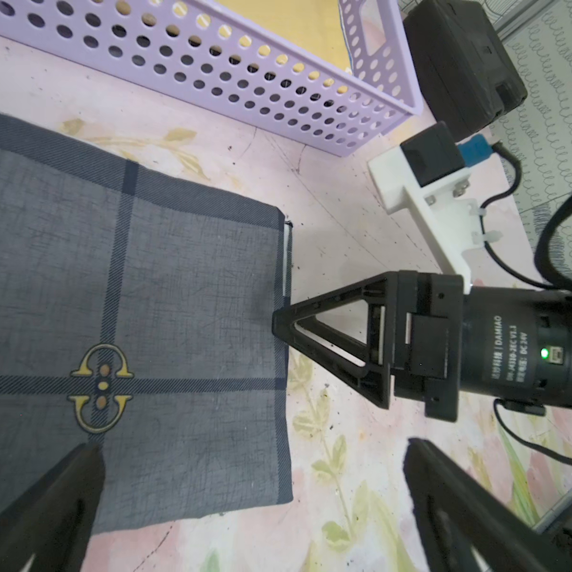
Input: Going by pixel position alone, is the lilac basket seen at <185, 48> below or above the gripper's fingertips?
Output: above
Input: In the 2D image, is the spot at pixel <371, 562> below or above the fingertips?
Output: below
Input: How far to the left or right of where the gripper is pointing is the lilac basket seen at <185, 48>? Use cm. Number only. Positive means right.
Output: -4.6
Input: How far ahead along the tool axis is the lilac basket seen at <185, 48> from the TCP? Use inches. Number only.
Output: 7.4
